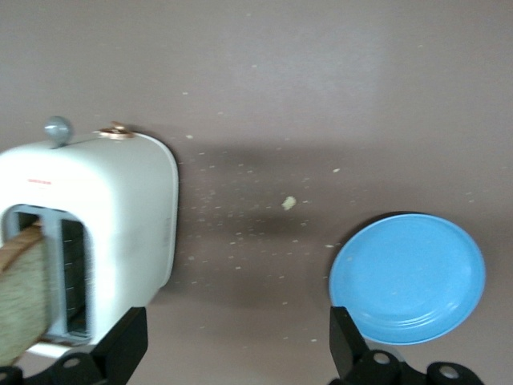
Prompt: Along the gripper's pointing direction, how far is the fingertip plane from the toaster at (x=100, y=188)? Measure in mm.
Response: 107mm

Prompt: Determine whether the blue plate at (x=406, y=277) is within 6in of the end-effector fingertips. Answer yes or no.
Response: no

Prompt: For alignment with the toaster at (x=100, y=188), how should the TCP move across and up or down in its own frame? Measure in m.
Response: left by 0.126m; up by 0.059m

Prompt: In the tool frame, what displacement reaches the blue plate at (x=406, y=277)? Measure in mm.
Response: right by 215mm; down by 74mm; forward by 260mm

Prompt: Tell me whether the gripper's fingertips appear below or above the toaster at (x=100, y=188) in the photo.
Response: below

